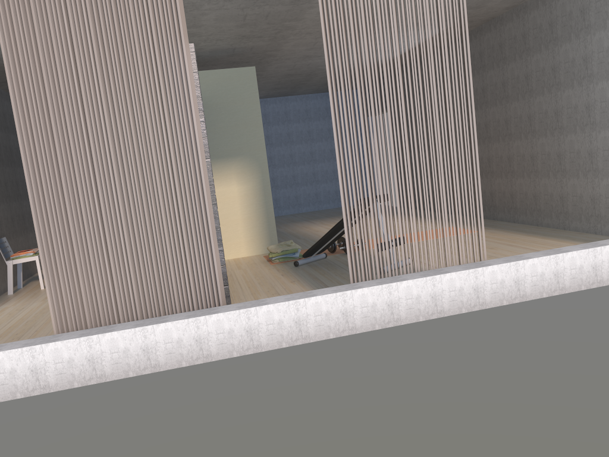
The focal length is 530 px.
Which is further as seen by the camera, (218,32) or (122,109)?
(218,32)

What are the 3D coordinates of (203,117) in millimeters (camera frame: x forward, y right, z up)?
(4008, -771, 843)

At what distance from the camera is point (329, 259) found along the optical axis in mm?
6299

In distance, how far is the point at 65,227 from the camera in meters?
3.40

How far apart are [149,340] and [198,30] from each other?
386cm

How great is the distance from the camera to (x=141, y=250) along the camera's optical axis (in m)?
3.52

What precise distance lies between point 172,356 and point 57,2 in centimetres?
233

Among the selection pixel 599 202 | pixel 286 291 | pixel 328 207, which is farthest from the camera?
pixel 328 207

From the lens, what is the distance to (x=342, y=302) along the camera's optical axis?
3.62 m

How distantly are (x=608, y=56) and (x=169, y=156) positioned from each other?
14.8 feet

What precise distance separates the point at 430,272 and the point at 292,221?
7363 mm

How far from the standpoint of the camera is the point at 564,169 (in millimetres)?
6161

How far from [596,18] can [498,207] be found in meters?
2.89

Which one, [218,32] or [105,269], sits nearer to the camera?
[105,269]

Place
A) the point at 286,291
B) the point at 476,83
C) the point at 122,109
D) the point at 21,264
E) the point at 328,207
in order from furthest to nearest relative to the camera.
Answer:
the point at 328,207, the point at 476,83, the point at 21,264, the point at 286,291, the point at 122,109

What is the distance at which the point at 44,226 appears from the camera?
3.39 metres

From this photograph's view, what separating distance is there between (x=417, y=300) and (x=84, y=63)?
2.71 m

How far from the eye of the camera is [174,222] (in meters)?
3.54

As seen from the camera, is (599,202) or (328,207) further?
(328,207)

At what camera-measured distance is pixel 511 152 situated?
712 centimetres

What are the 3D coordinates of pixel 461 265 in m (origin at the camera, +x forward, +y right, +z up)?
(3.98, 1.18, -0.28)

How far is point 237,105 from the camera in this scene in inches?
276

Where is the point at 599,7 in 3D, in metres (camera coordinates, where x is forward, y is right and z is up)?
(5.32, 2.98, 2.23)
